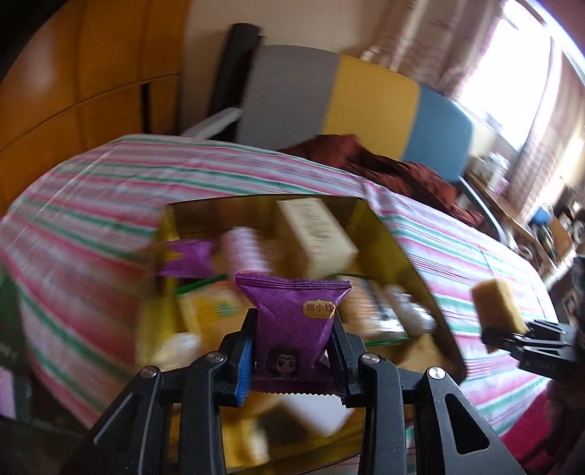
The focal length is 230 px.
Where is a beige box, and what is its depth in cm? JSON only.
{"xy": [320, 249], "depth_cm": 22.5}
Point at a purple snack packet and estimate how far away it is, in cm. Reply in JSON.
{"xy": [297, 309], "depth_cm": 9.5}
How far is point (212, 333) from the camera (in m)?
0.173
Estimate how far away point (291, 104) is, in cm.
79.6
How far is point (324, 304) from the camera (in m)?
0.096
